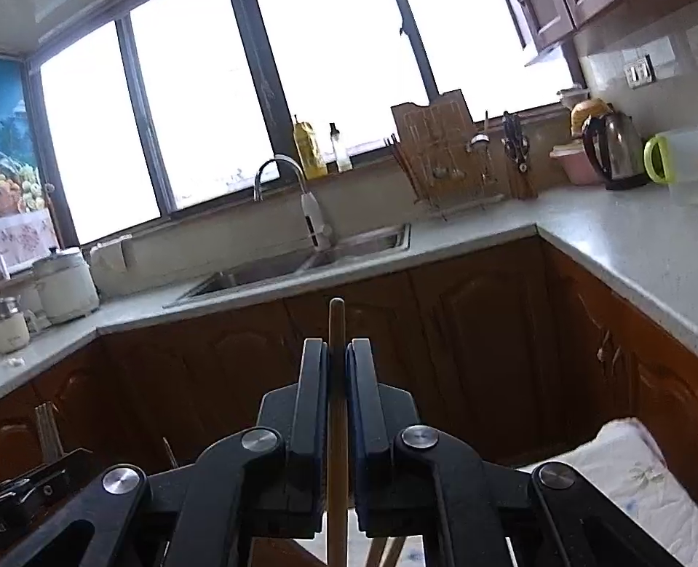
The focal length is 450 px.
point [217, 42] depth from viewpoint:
179 centimeters
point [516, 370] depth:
122 centimeters
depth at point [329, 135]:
171 centimeters
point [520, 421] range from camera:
126 centimeters
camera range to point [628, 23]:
94 centimeters
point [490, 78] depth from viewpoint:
167 centimeters
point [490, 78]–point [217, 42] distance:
124 centimeters
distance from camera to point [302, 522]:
7 centimeters
